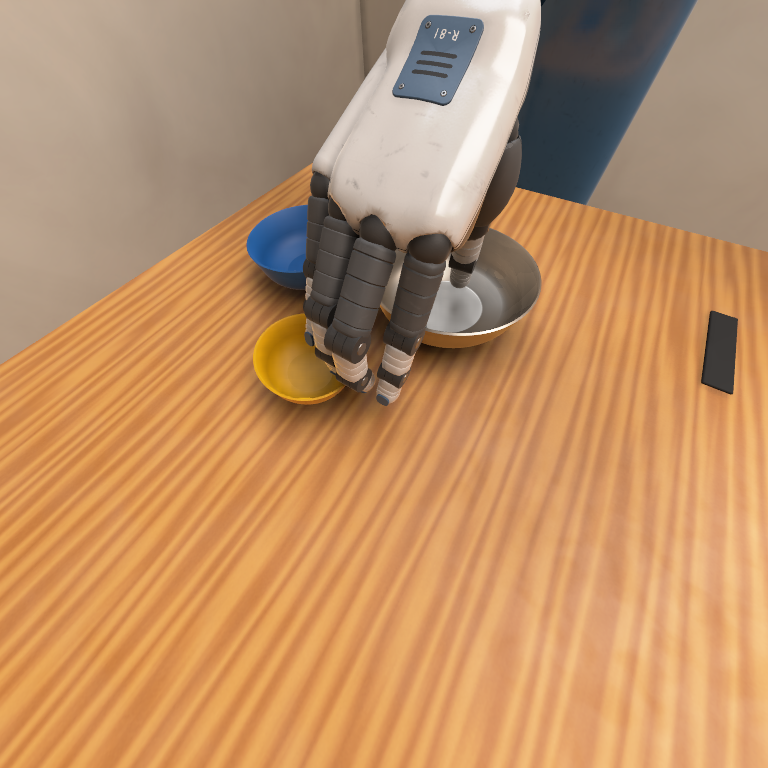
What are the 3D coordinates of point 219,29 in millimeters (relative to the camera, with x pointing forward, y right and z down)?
(877, -493, -1062)

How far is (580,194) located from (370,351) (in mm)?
796

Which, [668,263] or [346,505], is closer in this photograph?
[346,505]

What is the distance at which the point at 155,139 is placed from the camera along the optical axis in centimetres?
86.8

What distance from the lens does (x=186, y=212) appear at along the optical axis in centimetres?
102.3

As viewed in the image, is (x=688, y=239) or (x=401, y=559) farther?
(x=688, y=239)

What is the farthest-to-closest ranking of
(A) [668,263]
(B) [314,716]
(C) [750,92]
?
(C) [750,92]
(A) [668,263]
(B) [314,716]

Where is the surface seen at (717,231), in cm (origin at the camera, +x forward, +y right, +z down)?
(112.9, 128.6, -58.8)

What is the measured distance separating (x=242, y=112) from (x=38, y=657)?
143.4cm

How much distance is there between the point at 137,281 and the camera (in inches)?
15.07

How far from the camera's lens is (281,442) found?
10.36 inches

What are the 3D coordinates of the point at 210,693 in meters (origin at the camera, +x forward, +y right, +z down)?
(0.181, -0.107, 0.191)

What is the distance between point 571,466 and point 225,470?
29.3 cm

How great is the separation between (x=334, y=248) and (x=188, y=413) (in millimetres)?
219

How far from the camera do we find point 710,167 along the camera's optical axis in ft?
3.355

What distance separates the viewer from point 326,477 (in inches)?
9.68

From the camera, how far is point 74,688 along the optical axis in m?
0.184

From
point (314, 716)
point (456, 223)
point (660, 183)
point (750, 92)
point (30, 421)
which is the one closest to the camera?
point (456, 223)

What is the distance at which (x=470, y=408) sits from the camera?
27.4cm

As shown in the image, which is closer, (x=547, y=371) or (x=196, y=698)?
(x=196, y=698)

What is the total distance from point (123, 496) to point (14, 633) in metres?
0.095

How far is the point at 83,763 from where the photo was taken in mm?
168

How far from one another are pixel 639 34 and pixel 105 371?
982 mm
